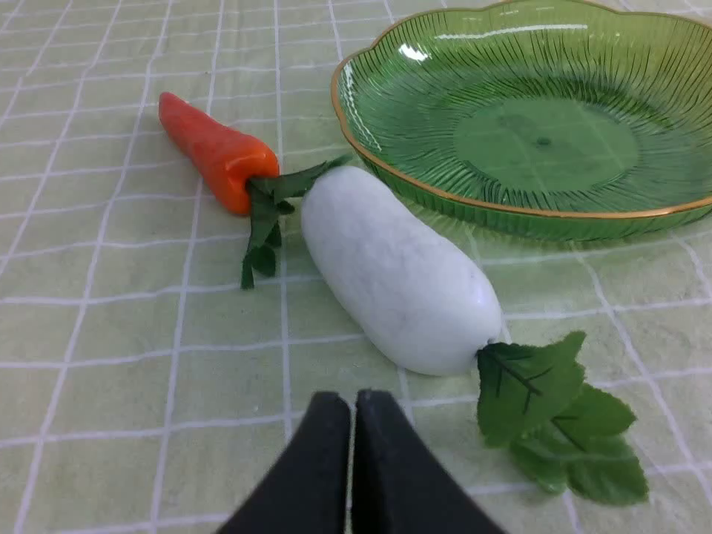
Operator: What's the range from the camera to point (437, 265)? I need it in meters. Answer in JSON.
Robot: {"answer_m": 0.25}
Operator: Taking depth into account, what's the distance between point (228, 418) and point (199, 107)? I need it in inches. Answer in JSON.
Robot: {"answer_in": 10}
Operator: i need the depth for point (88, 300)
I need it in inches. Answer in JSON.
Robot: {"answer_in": 13}
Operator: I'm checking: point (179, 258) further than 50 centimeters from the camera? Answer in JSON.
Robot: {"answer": false}
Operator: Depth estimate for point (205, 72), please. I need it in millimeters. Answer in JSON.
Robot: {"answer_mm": 498}
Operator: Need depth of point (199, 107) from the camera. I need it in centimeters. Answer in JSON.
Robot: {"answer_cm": 46}
